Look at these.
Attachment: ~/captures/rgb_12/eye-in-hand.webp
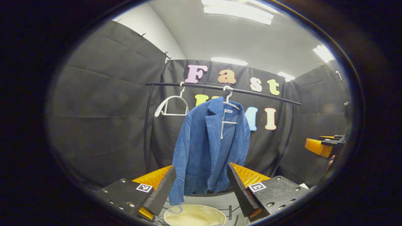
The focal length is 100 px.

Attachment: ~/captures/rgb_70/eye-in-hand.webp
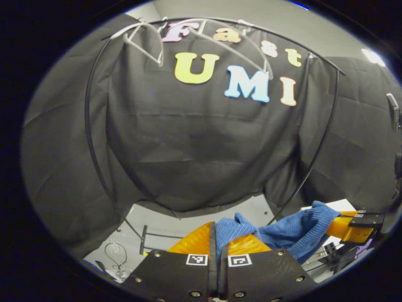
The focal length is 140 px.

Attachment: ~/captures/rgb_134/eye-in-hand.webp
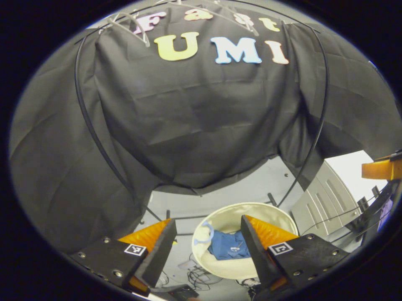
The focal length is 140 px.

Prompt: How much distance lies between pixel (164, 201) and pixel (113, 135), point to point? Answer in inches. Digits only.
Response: 33.1

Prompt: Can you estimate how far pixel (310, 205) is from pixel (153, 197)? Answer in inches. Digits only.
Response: 54.2

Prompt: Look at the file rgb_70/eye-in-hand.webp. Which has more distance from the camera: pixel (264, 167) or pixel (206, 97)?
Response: pixel (264, 167)

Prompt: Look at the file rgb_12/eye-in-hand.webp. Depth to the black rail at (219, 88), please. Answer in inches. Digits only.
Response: 18.5

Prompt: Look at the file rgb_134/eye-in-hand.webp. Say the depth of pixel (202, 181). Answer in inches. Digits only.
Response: 47.7

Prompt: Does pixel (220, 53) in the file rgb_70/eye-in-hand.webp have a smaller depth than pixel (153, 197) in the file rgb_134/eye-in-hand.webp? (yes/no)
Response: Yes.

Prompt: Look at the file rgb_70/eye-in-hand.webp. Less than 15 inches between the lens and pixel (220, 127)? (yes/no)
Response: No.

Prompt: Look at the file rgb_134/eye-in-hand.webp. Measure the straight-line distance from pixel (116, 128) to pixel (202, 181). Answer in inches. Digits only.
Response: 35.4

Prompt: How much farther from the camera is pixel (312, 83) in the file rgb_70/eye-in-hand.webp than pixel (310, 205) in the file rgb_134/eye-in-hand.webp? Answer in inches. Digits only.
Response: 5.2

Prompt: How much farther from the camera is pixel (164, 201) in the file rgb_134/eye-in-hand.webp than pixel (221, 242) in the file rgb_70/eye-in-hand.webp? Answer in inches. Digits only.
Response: 44.4

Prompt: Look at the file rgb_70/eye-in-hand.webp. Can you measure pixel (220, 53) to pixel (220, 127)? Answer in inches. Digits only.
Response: 24.1

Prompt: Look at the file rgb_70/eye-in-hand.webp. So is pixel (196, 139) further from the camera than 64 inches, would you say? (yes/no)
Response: No.

